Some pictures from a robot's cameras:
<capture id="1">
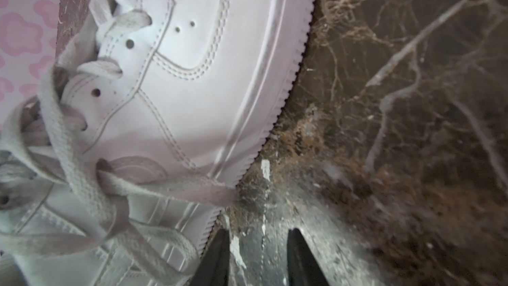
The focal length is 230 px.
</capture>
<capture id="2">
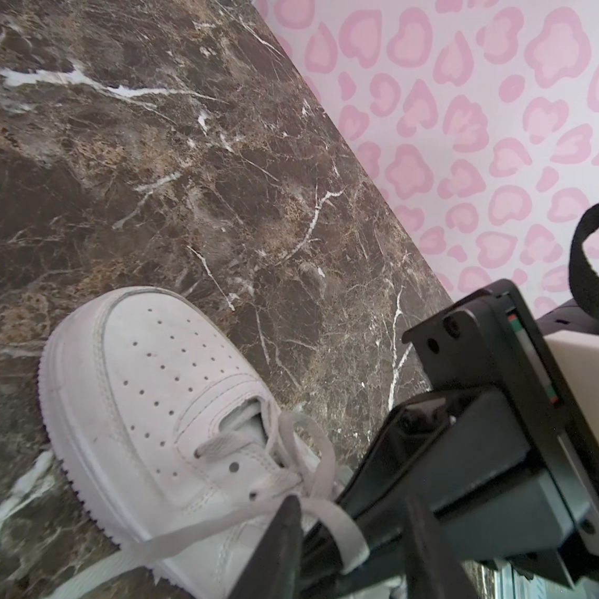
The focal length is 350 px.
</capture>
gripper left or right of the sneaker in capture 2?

Right.

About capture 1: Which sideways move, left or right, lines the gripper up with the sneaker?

Left.

